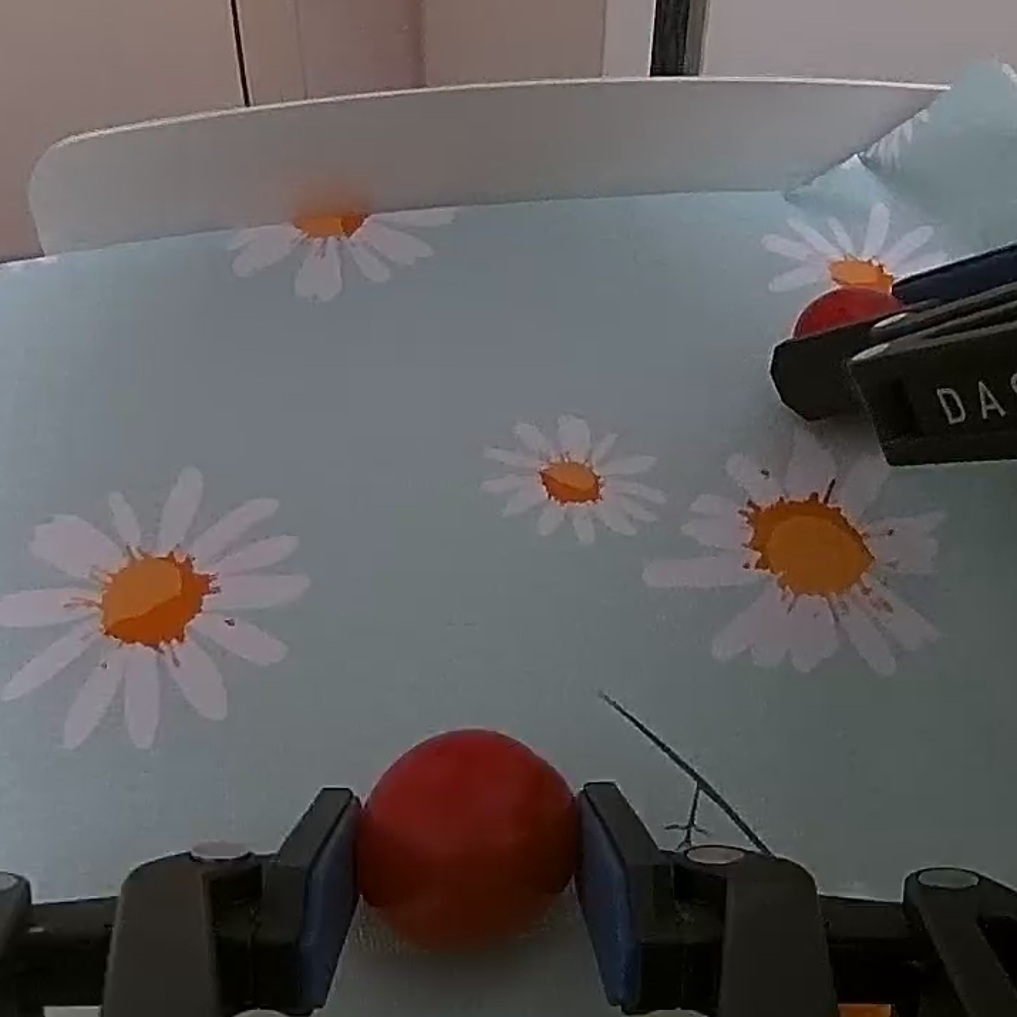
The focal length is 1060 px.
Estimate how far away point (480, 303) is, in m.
0.262
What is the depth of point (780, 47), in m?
0.336
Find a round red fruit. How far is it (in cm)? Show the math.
Position in the image: (468, 834)
Edge pixels: (467, 730), (467, 950)
Size in pixels = 950 - 730 = 220 px
Real size ≈ 3.1 cm
Depth = focal length · real size / size in pixels = 1060 · 3.1 / 220 = 14.9 cm
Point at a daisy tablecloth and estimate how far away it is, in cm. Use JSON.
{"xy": [145, 443], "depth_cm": 23.3}
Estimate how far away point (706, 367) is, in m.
0.248
